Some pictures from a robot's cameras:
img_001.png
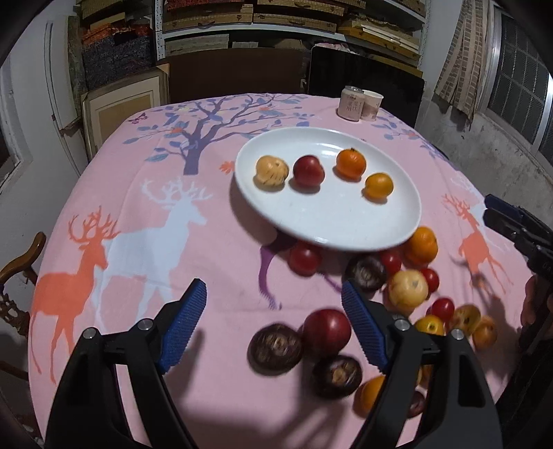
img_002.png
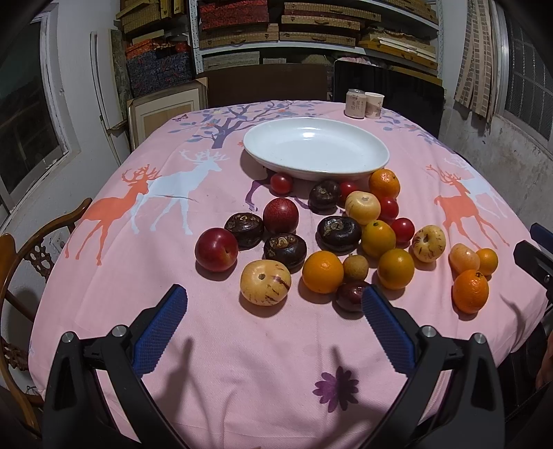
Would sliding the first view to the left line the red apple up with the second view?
yes
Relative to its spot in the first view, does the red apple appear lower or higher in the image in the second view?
lower
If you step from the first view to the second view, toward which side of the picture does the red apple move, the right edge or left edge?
left edge
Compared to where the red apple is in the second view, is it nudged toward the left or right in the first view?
right
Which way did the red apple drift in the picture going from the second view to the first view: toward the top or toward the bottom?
toward the top
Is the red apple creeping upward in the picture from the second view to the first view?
yes
